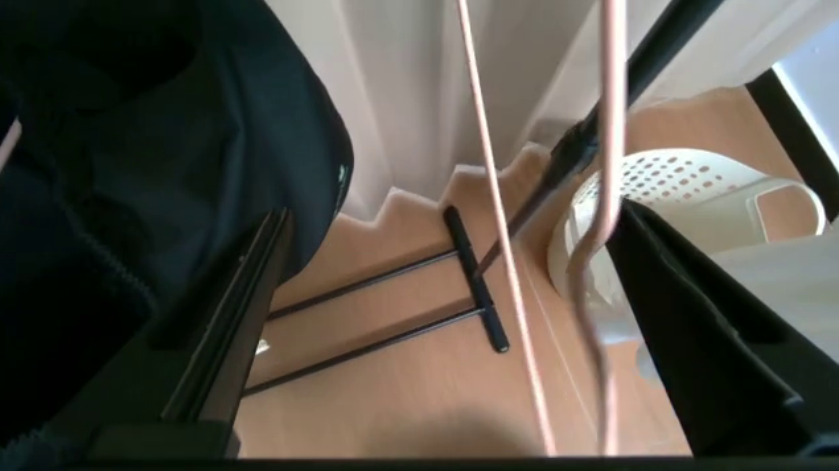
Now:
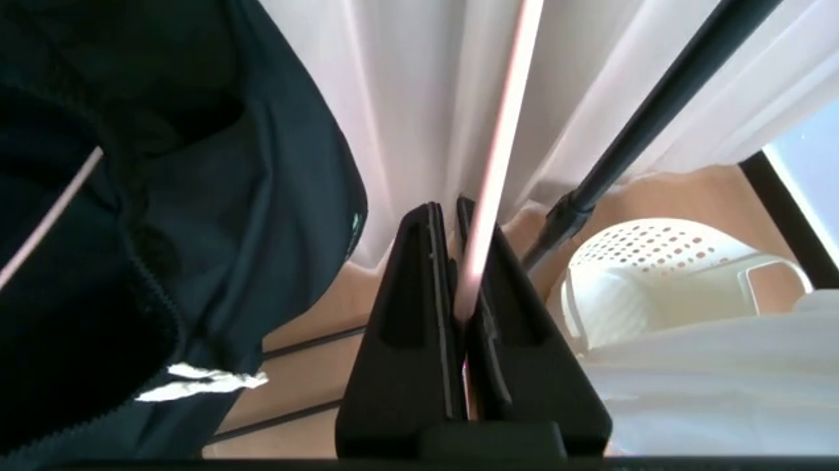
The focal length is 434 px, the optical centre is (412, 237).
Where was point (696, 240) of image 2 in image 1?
[703, 169]
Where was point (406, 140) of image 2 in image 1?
[392, 83]
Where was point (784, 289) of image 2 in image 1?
[791, 214]
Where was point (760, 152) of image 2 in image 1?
[769, 70]
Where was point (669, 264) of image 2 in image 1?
[674, 196]
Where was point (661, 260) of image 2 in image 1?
[666, 193]
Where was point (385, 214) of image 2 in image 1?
[377, 160]
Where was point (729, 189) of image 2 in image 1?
[735, 112]
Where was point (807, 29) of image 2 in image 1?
out of view
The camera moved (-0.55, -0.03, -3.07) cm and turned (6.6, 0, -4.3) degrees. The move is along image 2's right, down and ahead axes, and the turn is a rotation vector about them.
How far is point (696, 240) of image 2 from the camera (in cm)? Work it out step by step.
In image 1: (703, 169)
Lens distortion: small
Without the rotation = (703, 169) rotated by (-6.6, 0, 4.3) degrees = (703, 241)
Disparity in x = 703 − 696 = 7 px, too small to triangulate
Depth by eye ≈ 99.5 cm
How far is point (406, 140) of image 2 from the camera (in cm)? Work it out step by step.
In image 1: (392, 83)
Lens distortion: small
Without the rotation = (392, 83) rotated by (-6.6, 0, 4.3) degrees = (402, 136)
Disparity in x = 402 − 406 = -4 px, too small to triangulate
Depth by eye ≈ 75.1 cm
